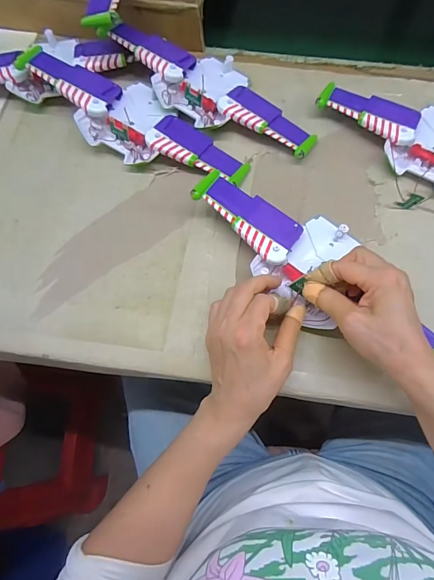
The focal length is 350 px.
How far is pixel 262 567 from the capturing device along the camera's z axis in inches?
7.79

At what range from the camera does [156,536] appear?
30.1cm

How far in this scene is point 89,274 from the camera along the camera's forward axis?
1.305 ft

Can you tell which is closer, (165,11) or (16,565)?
(165,11)

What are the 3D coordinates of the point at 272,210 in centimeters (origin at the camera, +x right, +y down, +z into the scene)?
(5.9, -8.3, 37.0)

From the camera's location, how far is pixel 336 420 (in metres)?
0.75

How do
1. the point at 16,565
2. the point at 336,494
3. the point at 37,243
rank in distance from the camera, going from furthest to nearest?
the point at 16,565 > the point at 37,243 > the point at 336,494

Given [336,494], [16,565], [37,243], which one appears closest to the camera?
[336,494]

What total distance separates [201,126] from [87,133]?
133mm

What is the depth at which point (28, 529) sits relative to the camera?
2.459ft

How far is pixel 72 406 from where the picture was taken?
33.07 inches

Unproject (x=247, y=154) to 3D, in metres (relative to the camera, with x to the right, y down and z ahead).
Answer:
(0.039, -0.165, 0.433)

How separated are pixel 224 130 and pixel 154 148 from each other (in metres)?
0.09

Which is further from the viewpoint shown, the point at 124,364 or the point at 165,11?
the point at 165,11

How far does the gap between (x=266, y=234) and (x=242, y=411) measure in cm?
17.4

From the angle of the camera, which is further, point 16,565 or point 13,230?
point 16,565

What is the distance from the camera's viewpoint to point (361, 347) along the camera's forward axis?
0.912ft

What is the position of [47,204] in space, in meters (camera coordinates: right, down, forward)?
(-0.198, -0.100, 0.435)

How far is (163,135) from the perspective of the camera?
16.53 inches

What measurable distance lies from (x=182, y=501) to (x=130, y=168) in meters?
0.36

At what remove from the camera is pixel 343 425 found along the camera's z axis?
2.445 ft

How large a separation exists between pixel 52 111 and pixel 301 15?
0.63m

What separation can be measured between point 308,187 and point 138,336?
25.7 centimetres
